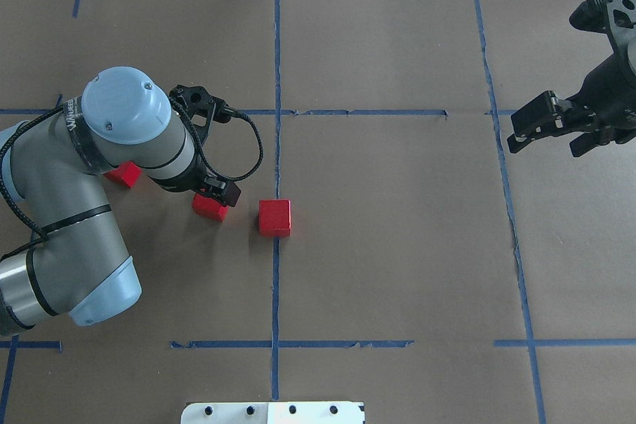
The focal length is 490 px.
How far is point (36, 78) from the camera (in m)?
0.92
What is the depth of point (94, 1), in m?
0.98
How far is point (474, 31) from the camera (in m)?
0.97
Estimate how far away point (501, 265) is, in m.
0.80
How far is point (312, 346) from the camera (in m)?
0.76
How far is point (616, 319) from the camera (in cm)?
77.5
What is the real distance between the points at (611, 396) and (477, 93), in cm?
53.1
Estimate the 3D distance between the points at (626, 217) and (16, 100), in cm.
109.0
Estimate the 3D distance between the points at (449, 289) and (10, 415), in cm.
68.7
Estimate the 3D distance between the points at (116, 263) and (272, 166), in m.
0.39
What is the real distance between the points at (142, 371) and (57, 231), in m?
0.34
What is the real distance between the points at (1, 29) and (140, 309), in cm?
62.0
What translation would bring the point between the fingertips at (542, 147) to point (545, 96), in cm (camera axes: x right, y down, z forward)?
-4.8, -5.1, -9.7
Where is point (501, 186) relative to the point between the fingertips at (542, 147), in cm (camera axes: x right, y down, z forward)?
4.5, 5.6, 22.5
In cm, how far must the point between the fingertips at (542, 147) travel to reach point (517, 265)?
25.6
